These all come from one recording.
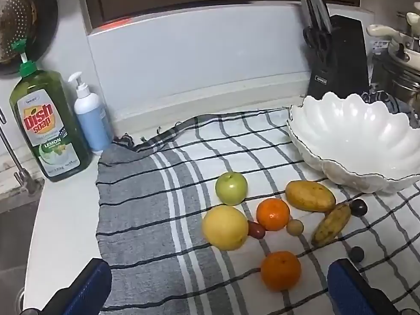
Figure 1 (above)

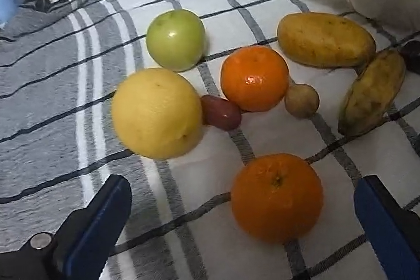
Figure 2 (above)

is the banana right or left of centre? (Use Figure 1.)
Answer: Right
